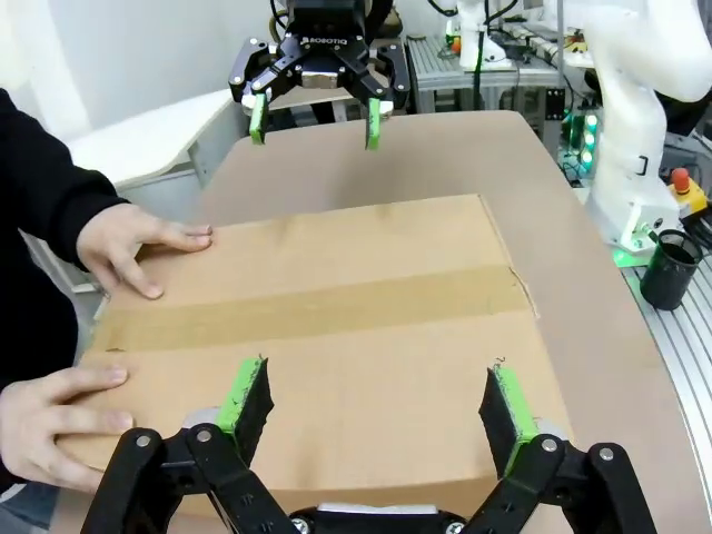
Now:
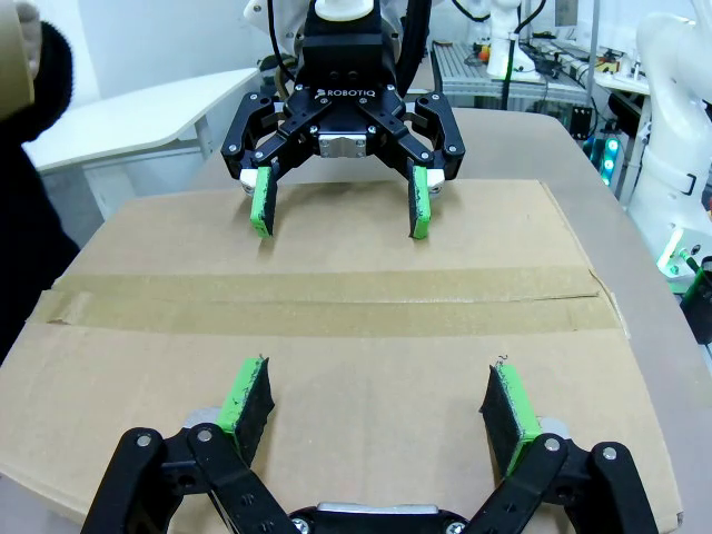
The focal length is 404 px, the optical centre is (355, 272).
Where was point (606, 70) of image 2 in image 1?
[576, 50]
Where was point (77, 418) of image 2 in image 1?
[141, 411]
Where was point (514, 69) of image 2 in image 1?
[485, 60]
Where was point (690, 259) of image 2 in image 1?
[652, 233]
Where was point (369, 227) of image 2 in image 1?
[341, 248]
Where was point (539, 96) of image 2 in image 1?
[511, 82]
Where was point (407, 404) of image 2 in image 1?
[369, 374]
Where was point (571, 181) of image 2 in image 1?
[528, 175]
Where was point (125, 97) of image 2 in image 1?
[116, 125]
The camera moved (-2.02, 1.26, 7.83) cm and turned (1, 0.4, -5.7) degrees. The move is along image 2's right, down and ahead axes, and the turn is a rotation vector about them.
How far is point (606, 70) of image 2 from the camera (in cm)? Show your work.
In image 1: (576, 50)
Lens distortion: too large to triangulate
Depth: about 125.9 cm
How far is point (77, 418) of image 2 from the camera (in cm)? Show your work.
In image 1: (141, 411)
Lens distortion: too large to triangulate
Depth: about 14.9 cm
